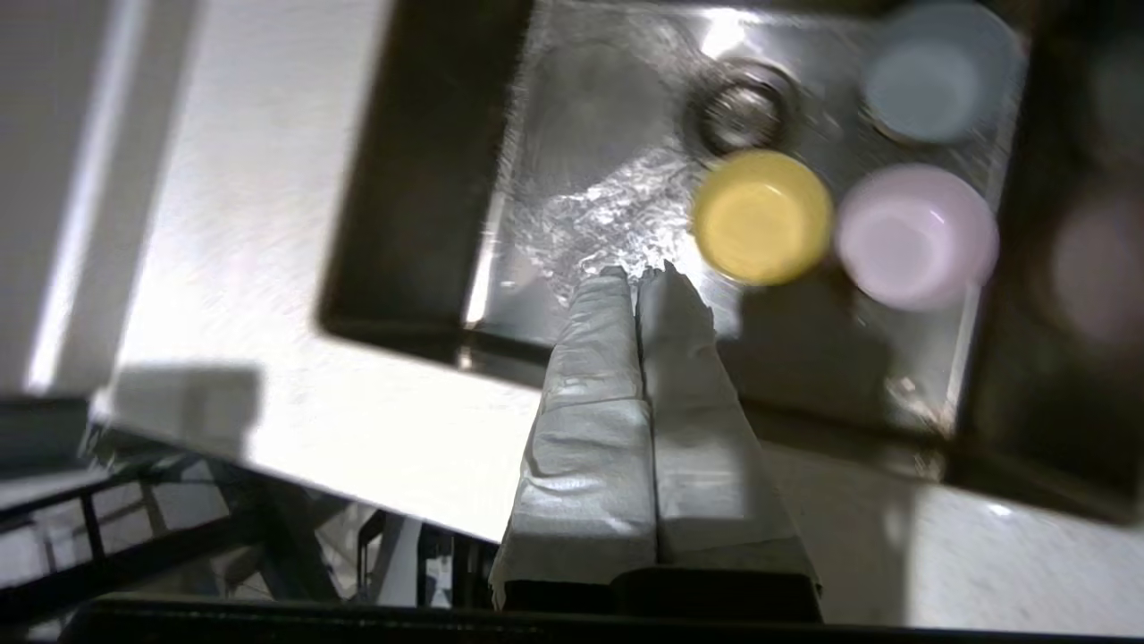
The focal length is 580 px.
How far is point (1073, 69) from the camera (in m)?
0.42
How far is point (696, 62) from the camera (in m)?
0.56
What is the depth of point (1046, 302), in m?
0.41
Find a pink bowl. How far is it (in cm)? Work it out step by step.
Pixel: (915, 242)
Edge pixels: (916, 165), (916, 309)
Size in the image = 309 - 165 = 144 px
Real size ≈ 12.1 cm
Depth = focal length * real size / size in the image = 580 * 12.1 / 144 = 48.7 cm
